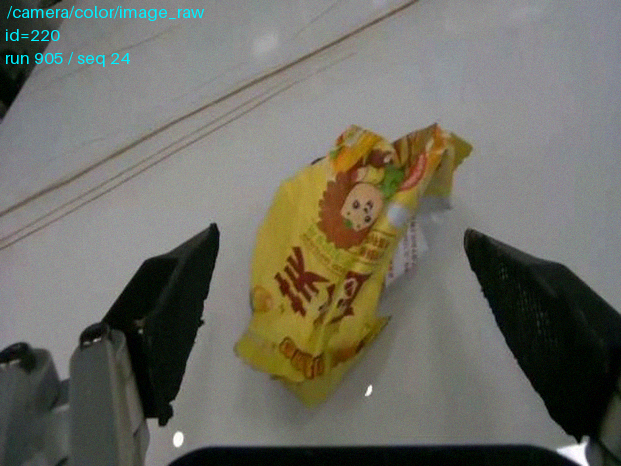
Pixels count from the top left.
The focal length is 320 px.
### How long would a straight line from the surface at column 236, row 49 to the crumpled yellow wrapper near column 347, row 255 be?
8.4 inches

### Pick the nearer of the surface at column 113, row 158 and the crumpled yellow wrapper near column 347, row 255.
the crumpled yellow wrapper near column 347, row 255

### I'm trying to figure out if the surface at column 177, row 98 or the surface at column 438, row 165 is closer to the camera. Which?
the surface at column 438, row 165

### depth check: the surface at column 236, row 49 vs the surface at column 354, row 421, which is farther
the surface at column 236, row 49

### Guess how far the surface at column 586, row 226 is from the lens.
5.1 inches

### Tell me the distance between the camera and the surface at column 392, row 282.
5.5 inches

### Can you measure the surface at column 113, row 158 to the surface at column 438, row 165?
9.8 inches

